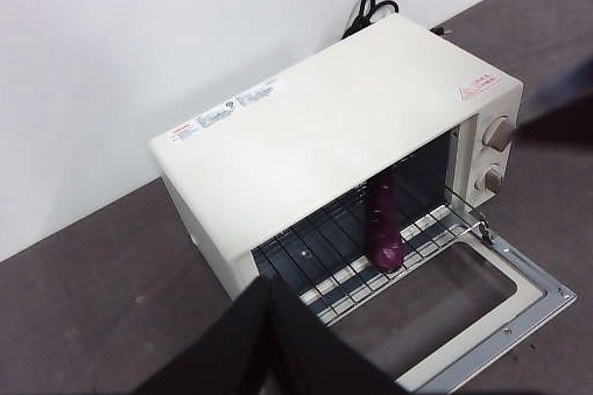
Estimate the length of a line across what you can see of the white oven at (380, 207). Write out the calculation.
Real size ~ 38.7 cm
Edge pixels: (304, 61), (469, 378)
Size in the image = sqrt((469 - 304)**2 + (378 - 61)**2) = 357 px
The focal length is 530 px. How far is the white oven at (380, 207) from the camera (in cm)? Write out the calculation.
Distance from the camera = focal length * real size / size in the image = 530 * 38.7 / 357 = 57.5 cm
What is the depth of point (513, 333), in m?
0.537
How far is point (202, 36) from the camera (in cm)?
75.7
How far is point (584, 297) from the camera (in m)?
0.597
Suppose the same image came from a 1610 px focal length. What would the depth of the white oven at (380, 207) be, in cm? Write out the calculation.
Distance from the camera = focal length * real size / size in the image = 1610 * 38.7 / 357 = 174.5 cm
